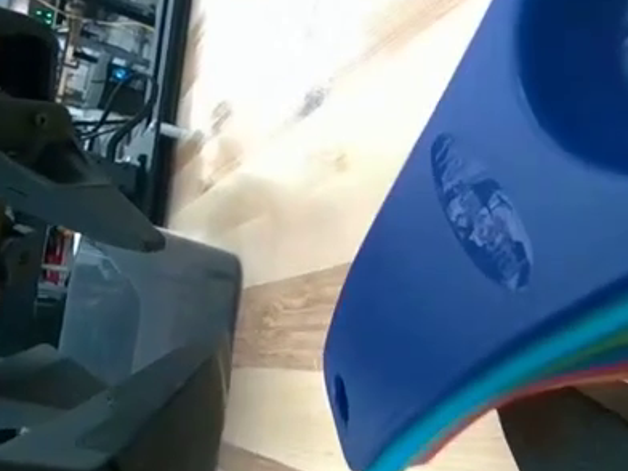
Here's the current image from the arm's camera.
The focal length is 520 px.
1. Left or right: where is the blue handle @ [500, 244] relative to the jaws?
The answer is right.
